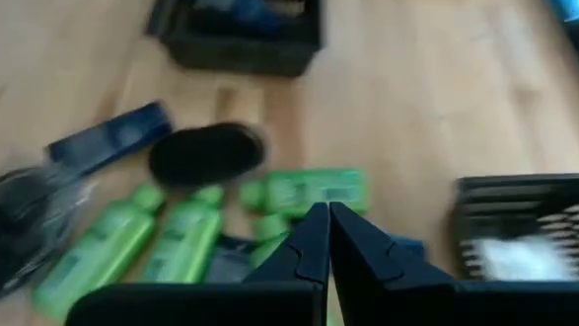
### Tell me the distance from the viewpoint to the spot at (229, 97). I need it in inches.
Relative to the camera, the spot at (229, 97) sits at a depth of 12.1 in.

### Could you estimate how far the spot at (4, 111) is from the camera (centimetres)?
From the lens, the spot at (4, 111) is about 28.8 cm away.

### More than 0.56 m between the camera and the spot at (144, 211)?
No.

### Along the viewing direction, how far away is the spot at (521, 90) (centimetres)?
The spot at (521, 90) sits 33.3 cm from the camera.

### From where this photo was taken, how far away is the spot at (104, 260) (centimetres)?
The depth of the spot at (104, 260) is 21.5 cm.

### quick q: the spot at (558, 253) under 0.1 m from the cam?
No.

